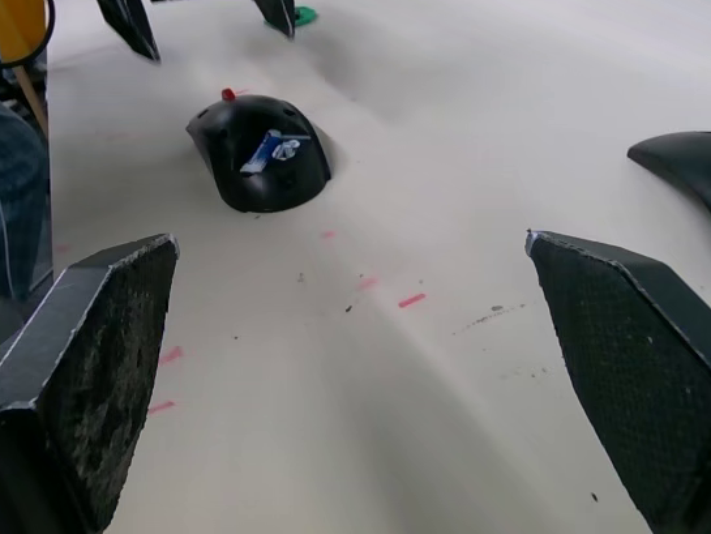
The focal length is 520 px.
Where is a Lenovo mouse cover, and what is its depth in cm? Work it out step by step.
Location: (261, 152)
Edge pixels: (214, 177), (310, 127)
Apparent size = sqrt((310 - 214)^2 + (177 - 127)^2) = 108 px
True size: about 5.6 cm
Depth = focal length * true size / apparent size = 520 * 5.6 / 108 = 27.0 cm
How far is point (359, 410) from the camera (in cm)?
16.6
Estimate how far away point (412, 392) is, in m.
0.169
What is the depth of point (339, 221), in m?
0.244
